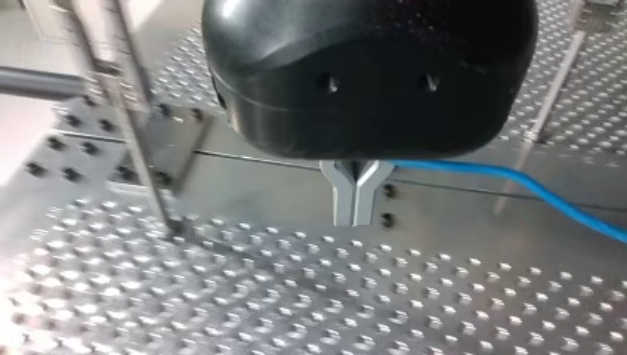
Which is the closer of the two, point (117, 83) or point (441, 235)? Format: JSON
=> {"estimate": "point (117, 83)"}
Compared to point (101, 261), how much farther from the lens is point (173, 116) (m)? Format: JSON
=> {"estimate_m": 0.099}
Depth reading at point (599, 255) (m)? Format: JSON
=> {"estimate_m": 0.315}
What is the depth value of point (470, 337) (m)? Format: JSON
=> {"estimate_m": 0.269}
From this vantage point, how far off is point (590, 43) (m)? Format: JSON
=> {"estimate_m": 0.529}
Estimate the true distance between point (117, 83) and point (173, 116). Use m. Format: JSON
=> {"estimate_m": 0.173}
